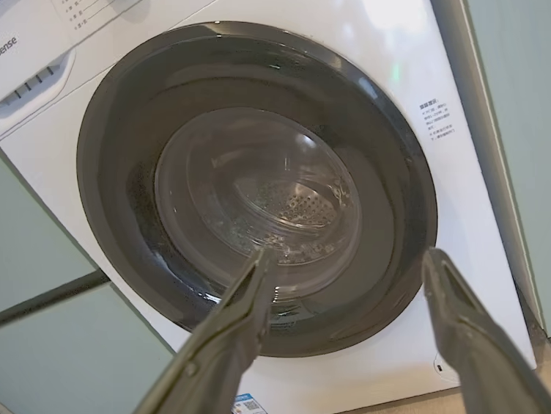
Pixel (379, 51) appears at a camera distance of 38.5 centimeters.
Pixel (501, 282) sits 48.6 centimeters from the camera.
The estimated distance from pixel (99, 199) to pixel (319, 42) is 36.6 centimeters.
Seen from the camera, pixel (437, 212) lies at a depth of 41.8 centimeters.
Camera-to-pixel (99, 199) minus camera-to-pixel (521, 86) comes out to 16.7 centimeters.
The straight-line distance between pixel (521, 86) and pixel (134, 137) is 48.8 centimeters.
